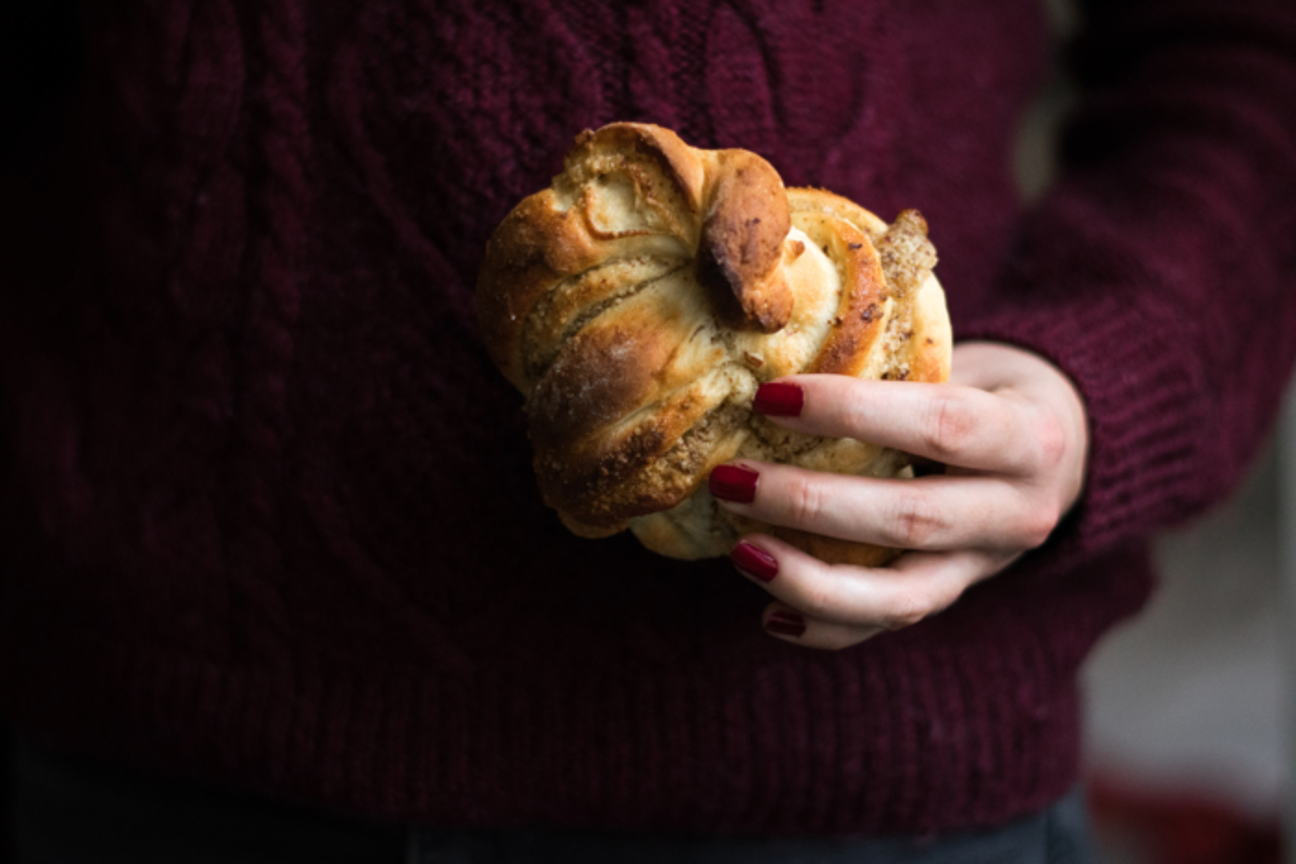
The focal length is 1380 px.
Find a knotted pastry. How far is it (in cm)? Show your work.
Pixel: (697, 332)
Edge pixels: (486, 343), (945, 313)
Span in pixels = √((945 − 486)² + (343 − 313)²) = 460 px
True span ≈ 11.0 cm
Distance from the camera = focal length × true span ÷ span in pixels = 1380 × 11.0 ÷ 460 = 33.0 cm
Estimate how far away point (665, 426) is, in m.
0.325
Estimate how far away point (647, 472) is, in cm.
32.9
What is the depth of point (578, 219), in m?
0.326
